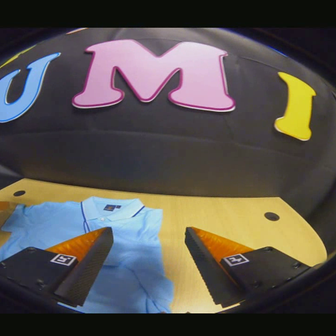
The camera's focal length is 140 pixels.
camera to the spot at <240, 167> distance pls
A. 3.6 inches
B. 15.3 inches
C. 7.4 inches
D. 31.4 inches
B. 15.3 inches

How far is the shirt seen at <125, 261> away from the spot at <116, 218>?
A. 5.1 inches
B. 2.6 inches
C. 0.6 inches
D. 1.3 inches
A. 5.1 inches

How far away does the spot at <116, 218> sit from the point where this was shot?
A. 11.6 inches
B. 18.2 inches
A. 11.6 inches

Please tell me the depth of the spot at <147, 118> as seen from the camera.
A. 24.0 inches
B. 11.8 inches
B. 11.8 inches

